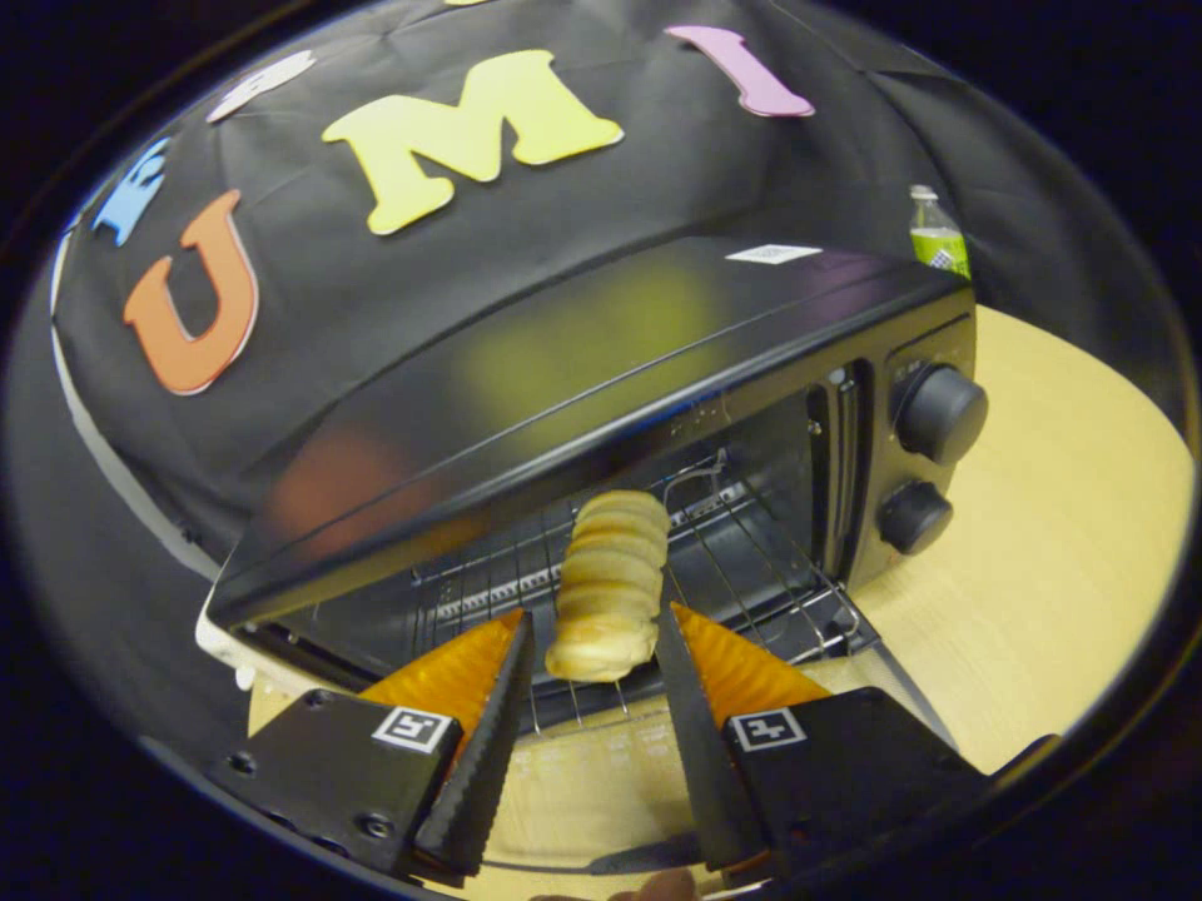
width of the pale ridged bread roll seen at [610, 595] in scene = 1.7 inches
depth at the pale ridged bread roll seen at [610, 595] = 5.7 inches
